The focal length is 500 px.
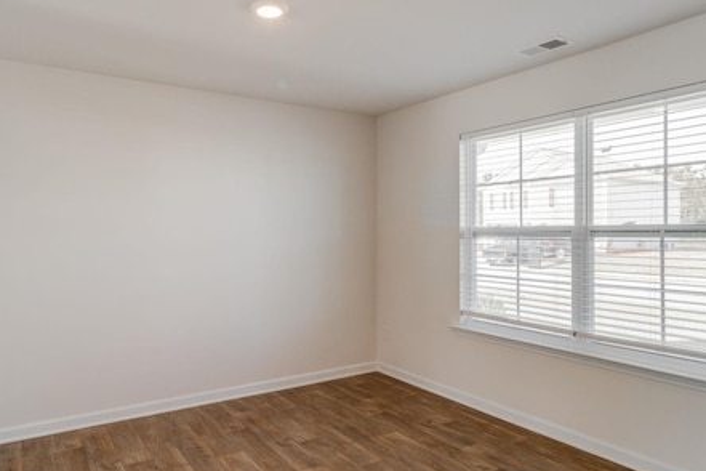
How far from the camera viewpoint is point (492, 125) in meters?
3.75

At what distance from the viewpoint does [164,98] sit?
3574mm

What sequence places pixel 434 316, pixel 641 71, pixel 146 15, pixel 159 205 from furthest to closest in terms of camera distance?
pixel 434 316, pixel 159 205, pixel 641 71, pixel 146 15

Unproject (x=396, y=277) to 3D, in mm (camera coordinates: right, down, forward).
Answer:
(381, 388, 4599)

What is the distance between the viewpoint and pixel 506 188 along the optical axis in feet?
12.3

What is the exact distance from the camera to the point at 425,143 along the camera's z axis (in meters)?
4.30

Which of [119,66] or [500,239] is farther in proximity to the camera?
[500,239]

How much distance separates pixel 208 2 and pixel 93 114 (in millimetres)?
1460

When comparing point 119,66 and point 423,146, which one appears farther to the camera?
point 423,146

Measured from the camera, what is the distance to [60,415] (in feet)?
10.4

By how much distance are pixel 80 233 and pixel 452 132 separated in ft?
9.43

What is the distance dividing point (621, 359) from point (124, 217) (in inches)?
130

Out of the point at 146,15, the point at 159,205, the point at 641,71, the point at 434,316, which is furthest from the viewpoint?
the point at 434,316

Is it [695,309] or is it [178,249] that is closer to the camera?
[695,309]

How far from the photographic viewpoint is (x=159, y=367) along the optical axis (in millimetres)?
3570

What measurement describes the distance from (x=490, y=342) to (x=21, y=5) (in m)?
3.55

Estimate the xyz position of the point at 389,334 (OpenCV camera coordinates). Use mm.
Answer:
(329, 916, 4672)

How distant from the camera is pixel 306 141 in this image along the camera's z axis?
4.36m

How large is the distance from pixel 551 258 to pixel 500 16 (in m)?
1.62

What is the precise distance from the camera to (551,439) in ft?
10.9

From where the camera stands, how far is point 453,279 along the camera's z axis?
13.3 ft

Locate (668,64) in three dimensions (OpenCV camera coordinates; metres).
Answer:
(1.66, -0.91, 2.83)

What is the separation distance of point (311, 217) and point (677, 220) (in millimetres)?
2616
